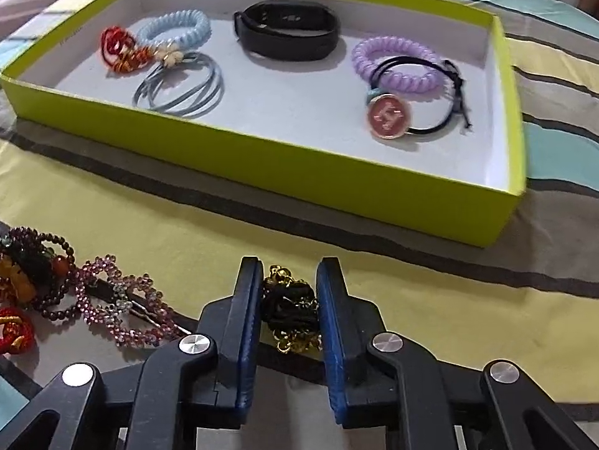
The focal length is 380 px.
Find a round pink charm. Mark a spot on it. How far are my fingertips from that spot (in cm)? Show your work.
Where the fingertips would meet: pixel (289, 279), depth ≈ 12.9 cm
Round pink charm: pixel (387, 116), depth ≈ 16.9 cm
Ahead = object depth - fingertip depth = 16.9 - 12.9 = 4.0 cm
Right of the fingertips ≈ 4.5 cm
Down from the fingertips ≈ -6.2 cm
Total distance = √(ahead² + right² + down²) = √(4.0² + 4.5² + (-6.2)²) = 8.6 cm
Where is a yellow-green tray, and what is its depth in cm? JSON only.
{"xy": [264, 154], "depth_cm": 13.8}
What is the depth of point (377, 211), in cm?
14.1
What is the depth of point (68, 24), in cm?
23.0
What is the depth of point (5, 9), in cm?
50.7
